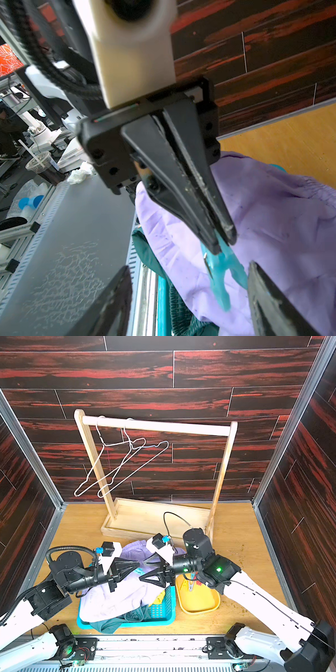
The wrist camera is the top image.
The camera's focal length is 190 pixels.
Tell me the gap between the fingertips and the lavender shorts near column 319, row 232. Measure in inches. Return JSON. Answer: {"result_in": 7.7}
